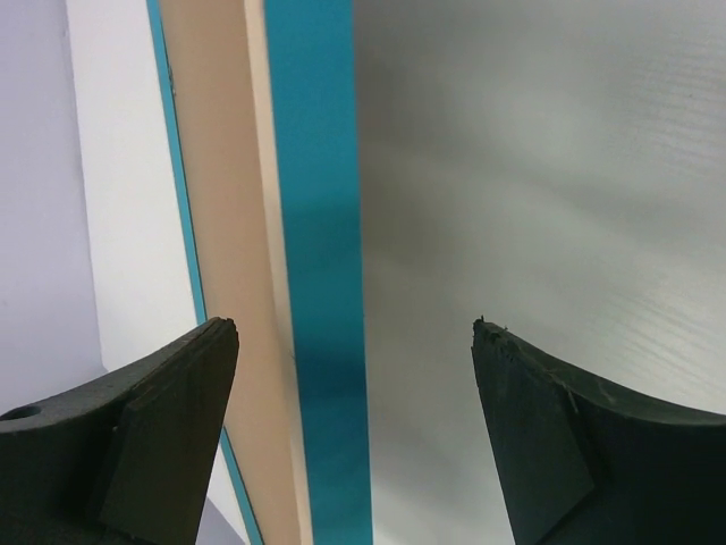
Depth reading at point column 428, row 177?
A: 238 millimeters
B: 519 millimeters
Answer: A
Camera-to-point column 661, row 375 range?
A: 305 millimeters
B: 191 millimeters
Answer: B
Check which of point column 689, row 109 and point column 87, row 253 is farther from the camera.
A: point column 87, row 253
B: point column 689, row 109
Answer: A
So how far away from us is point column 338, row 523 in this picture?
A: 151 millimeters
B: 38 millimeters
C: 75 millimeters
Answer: A
